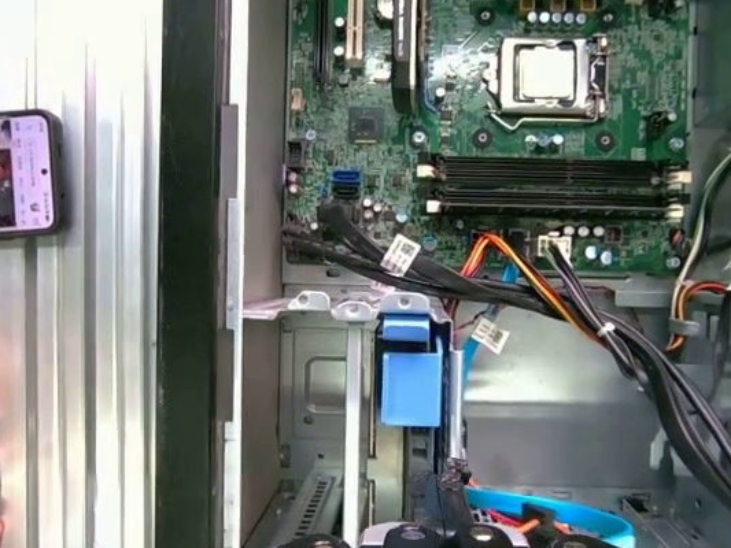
* **the blue bracket at <410, 373> measured length:** 0.040 meters
* **the blue bracket at <410, 373> physical width:** 0.022 meters
* **the blue bracket at <410, 373> camera range:** 0.194 meters
